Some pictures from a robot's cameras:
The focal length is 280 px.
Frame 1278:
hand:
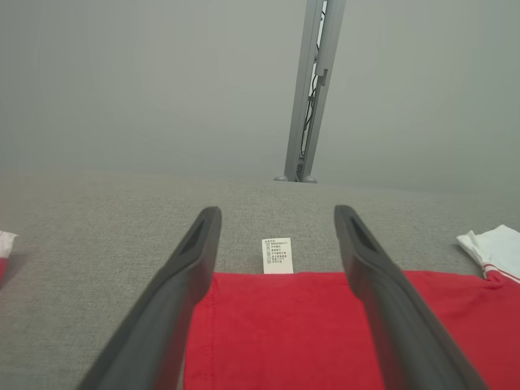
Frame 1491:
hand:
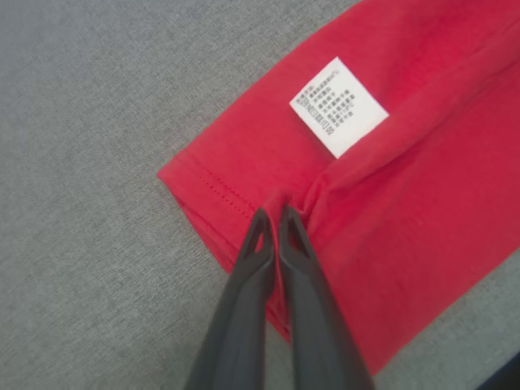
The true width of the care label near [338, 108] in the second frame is 27 millimetres.
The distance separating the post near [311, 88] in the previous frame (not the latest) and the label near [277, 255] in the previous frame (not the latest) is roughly 494 millimetres.
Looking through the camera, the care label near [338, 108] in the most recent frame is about 114 millimetres away.
